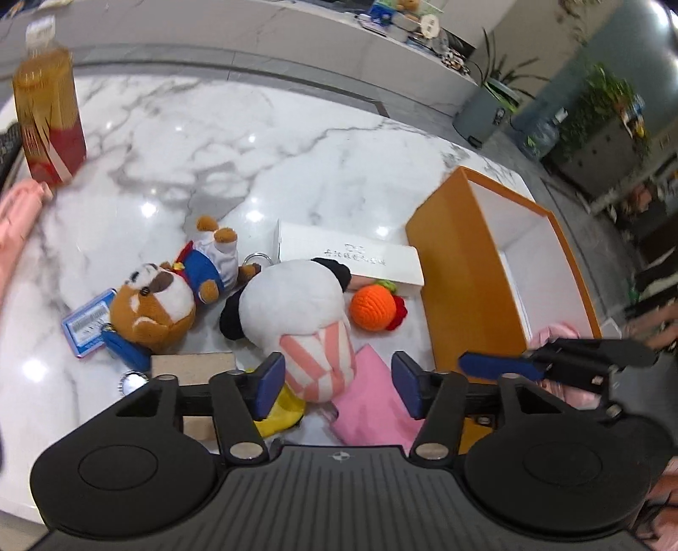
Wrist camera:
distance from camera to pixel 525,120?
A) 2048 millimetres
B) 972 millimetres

A

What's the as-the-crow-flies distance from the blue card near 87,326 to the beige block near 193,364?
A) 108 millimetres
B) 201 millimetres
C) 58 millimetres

A

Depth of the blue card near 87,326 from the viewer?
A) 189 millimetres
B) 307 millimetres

A

